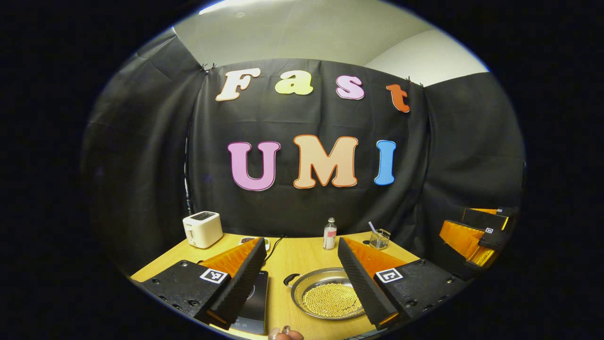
**Question:** Depth of the straw at pixel (372, 226) from the viewer?
**Answer:** It's about 63.7 centimeters away.

**Question:** Figure out the depth difference between the surface at (212, 79) and the closer cream toaster at pixel (203, 229)
**Answer:** I'd say 20.0 centimeters.

**Question:** depth of the small bottle at pixel (330, 233)
**Answer:** 62.3 centimeters, roughly.

**Question:** Depth to the shallow steel pot at pixel (302, 285), please.
**Answer:** 30.0 centimeters from the camera.

**Question:** Determine the distance from the small bottle at pixel (330, 233) to the straw at pixel (372, 226).
**Answer:** Around 21.5 centimeters.

**Question:** Please report the distance between the lens and the surface at (196, 257).
**Answer:** The depth is 43.0 centimeters.

**Question:** I want to know how far the surface at (305, 61) is from the camera.
**Answer:** Approximately 74.5 centimeters.

